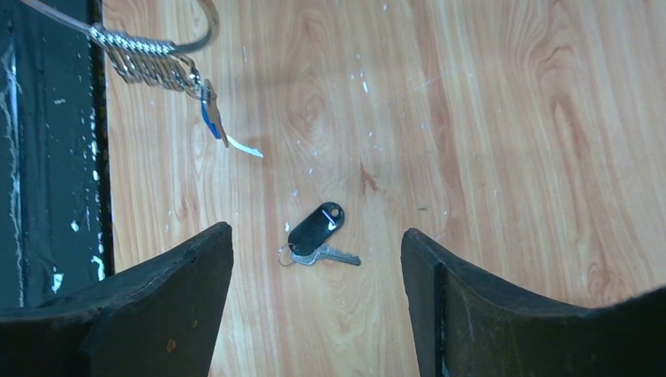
**What is the distance between the camera and the spot at (261, 251)?
[A] 287 mm
[B] 482 mm**
A

**depth of the spot at (261, 244)
[A] 288 mm
[B] 582 mm**
A

**What distance separates the spot at (289, 320) from the camera?
[A] 280 mm
[B] 416 mm
[C] 617 mm
[D] 189 mm**
A

